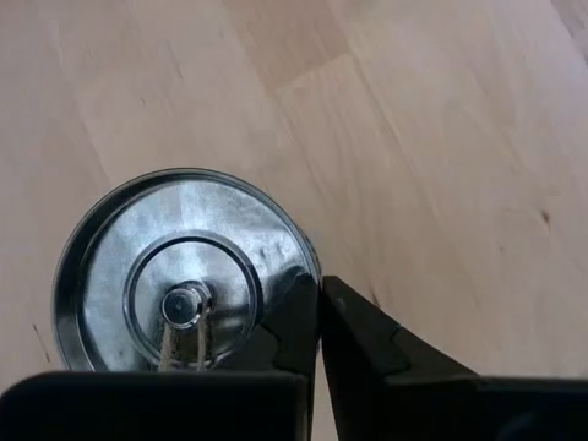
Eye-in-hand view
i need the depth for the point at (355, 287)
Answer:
Roughly 193 mm from the viewpoint.
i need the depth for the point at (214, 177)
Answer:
Roughly 123 mm from the viewpoint.
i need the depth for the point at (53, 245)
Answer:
Roughly 204 mm from the viewpoint.
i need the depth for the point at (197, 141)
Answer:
Roughly 203 mm from the viewpoint.
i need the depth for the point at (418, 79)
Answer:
Roughly 198 mm from the viewpoint.
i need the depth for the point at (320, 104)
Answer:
Roughly 200 mm from the viewpoint.
